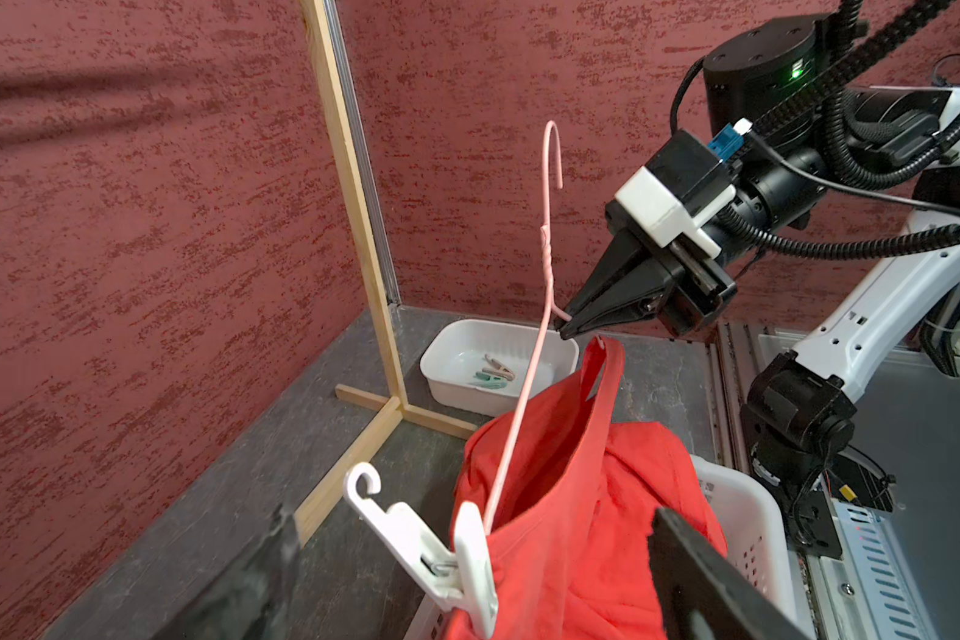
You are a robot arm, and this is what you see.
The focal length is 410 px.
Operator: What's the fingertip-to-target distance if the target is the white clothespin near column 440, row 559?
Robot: 5.4 centimeters.
